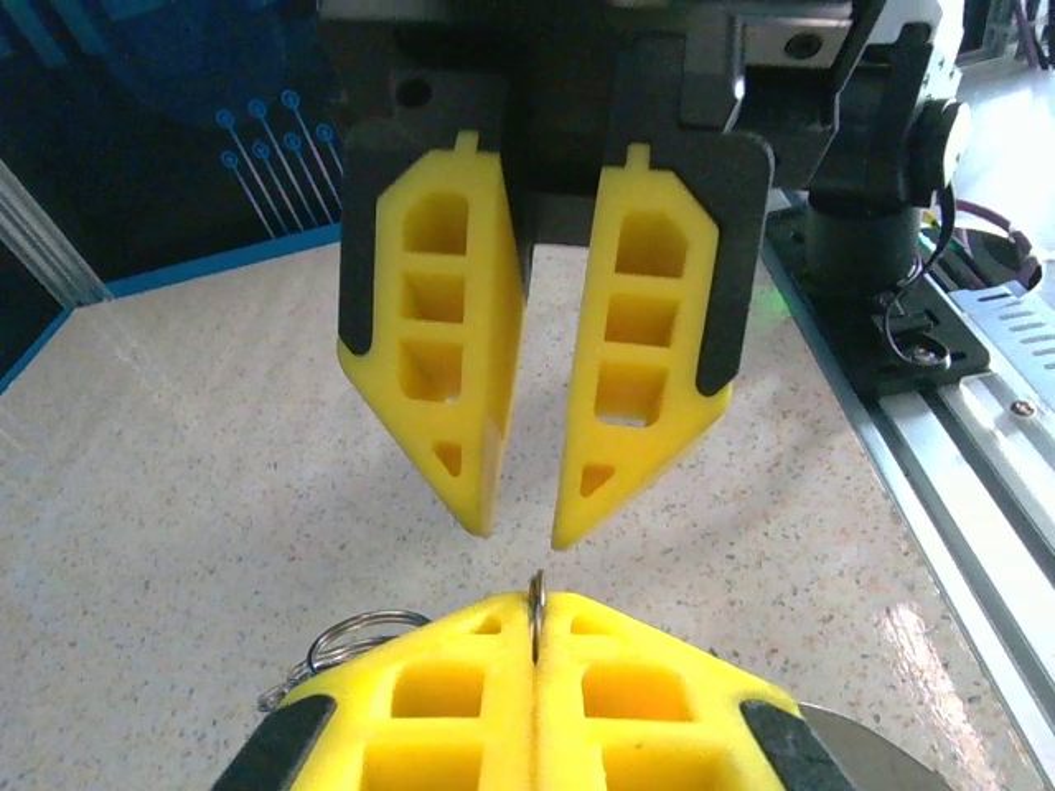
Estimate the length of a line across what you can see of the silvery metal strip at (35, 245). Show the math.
Real size ~ 5.0 cm
Edge pixels: (20, 258), (57, 227)
Size in pixels = sqrt((57 - 20)**2 + (258 - 227)**2) = 48 px
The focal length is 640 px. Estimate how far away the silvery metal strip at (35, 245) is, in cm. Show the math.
Depth = focal length * real size / size in pixels = 640 * 5.0 / 48 = 66.7 cm
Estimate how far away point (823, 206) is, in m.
0.37
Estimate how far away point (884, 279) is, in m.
0.38
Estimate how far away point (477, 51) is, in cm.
10.7
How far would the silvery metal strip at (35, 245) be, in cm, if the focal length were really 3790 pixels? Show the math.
Depth = focal length * real size / size in pixels = 3790 * 5.0 / 48 = 394.8 cm
